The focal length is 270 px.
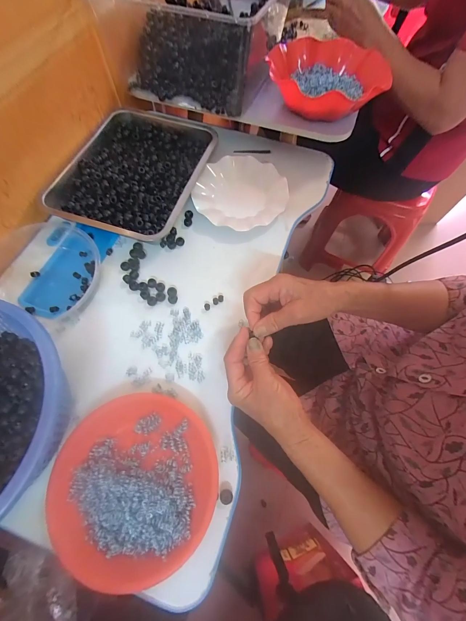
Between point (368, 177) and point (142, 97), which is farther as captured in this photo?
point (368, 177)

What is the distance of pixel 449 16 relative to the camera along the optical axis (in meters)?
0.530

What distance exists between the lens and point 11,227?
0.446 metres

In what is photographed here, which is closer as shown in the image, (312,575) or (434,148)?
(312,575)

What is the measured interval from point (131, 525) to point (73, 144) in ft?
2.052

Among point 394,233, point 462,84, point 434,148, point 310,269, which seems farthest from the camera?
point 310,269

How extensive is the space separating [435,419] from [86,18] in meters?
0.791

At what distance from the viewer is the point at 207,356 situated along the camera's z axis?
0.408 m

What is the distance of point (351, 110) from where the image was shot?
506 mm

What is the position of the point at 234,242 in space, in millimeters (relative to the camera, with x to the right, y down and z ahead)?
(3, -125, 490)

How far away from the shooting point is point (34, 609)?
0.302m

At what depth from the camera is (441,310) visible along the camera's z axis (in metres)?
0.351

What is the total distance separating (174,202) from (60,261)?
0.737ft

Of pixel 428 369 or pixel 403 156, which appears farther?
pixel 403 156

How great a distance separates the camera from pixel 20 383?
337 mm

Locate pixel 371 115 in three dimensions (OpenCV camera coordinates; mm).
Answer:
(339, -478, 652)

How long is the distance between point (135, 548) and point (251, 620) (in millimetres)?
810

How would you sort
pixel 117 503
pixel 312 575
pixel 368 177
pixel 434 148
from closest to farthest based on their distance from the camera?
pixel 117 503, pixel 312 575, pixel 434 148, pixel 368 177

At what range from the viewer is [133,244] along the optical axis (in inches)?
18.63

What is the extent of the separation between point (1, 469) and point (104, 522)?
0.456ft

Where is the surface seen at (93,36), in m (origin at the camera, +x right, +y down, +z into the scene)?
(-0.246, -0.483, 0.469)

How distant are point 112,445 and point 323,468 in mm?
265

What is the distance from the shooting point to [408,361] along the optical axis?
1.117 ft
